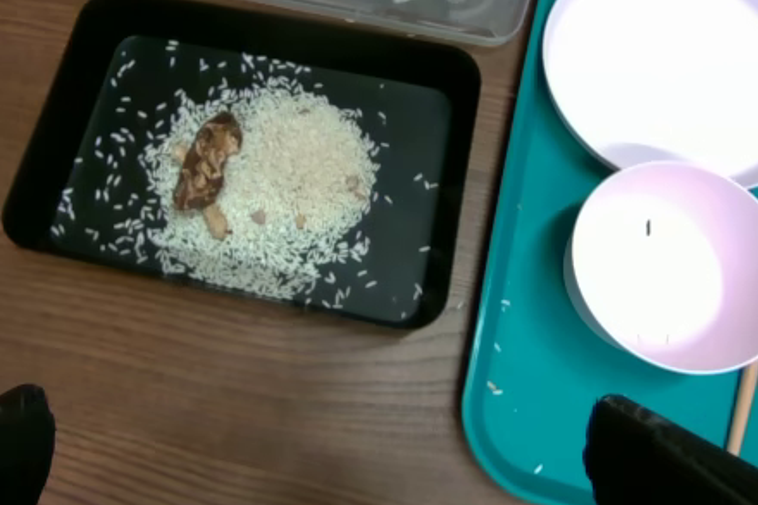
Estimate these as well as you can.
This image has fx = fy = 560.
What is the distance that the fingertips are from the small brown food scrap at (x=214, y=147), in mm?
The small brown food scrap at (x=214, y=147) is 290 mm away.
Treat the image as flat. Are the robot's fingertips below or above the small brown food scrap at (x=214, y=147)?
The robot's fingertips appear below the small brown food scrap at (x=214, y=147) in the image.
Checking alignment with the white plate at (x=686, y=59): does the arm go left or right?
Right, judging by the image.
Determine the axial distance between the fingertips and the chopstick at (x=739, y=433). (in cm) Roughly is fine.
The chopstick at (x=739, y=433) is 16 cm ahead.
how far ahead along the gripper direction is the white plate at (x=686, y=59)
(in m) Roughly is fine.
That'd be 0.33 m.
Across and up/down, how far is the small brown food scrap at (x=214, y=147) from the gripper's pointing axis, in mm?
The sideways and vertical offset from the gripper's axis to the small brown food scrap at (x=214, y=147) is 70 mm left and 47 mm down.
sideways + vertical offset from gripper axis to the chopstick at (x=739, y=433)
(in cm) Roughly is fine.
To center the chopstick at (x=739, y=433) on the tool axis, the gripper moves 24 cm right and 18 cm down.
